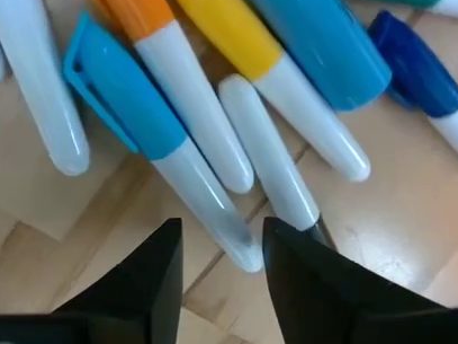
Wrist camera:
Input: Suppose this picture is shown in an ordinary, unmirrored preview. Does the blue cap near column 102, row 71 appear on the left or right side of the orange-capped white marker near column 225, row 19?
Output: left
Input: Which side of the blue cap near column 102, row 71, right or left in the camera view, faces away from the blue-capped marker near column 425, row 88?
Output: left
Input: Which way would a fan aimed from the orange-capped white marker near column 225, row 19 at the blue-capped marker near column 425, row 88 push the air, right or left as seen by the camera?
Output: right
